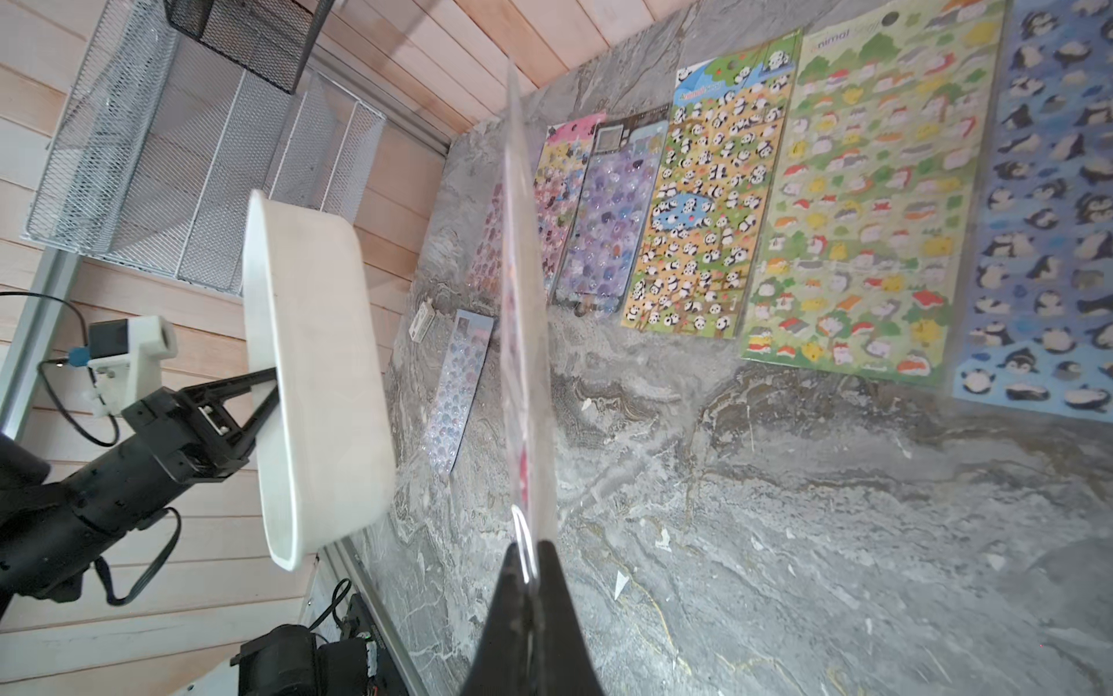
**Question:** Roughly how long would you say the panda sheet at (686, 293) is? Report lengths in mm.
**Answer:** Approx. 224 millimetres

